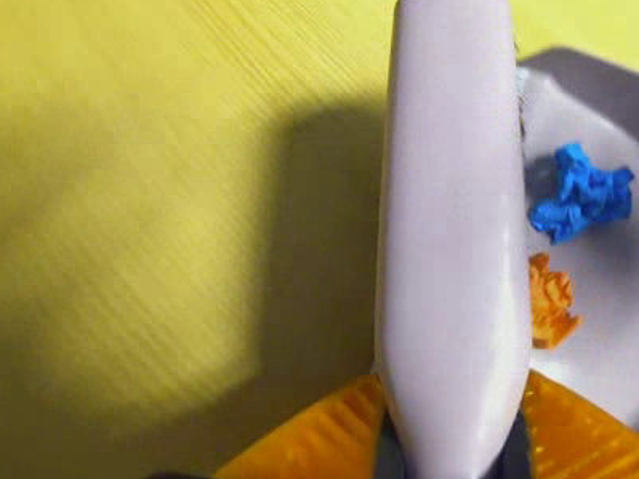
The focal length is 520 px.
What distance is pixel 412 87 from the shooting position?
133mm

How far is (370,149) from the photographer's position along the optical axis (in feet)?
0.779

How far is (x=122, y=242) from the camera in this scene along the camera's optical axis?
219mm

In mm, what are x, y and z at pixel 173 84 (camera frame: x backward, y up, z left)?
(-240, 83, 76)

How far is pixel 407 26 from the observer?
0.139 metres

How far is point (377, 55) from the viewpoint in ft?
0.830

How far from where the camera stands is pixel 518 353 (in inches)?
4.48

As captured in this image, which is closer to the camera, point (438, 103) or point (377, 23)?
point (438, 103)

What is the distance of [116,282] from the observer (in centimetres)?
21.5

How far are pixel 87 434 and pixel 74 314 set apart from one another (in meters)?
0.061

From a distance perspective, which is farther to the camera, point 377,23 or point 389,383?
point 377,23

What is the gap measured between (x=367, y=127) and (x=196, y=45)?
10.4 centimetres

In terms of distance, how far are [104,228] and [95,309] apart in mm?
41

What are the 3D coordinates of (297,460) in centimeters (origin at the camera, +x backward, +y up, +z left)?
(-10.9, -5.8, 0.8)

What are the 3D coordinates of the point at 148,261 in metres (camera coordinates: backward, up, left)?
(-0.218, -0.014, 0.076)

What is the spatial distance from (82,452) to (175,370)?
0.228 ft

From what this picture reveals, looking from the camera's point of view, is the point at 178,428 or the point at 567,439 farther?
the point at 178,428

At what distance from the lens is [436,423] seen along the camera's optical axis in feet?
0.363

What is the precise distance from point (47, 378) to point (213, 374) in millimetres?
81

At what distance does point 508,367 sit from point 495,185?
5.1cm

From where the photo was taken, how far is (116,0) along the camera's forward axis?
0.825ft
